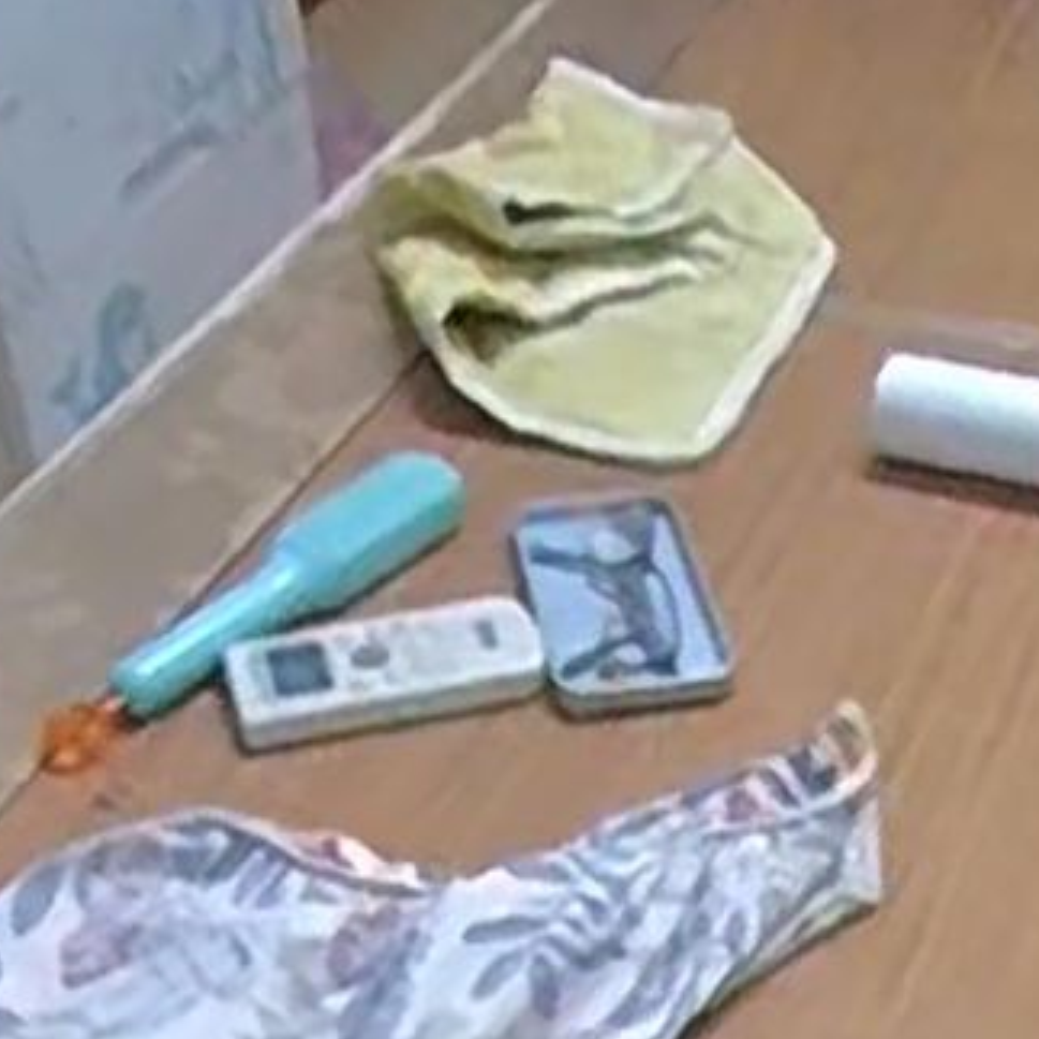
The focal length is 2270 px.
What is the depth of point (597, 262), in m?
1.15
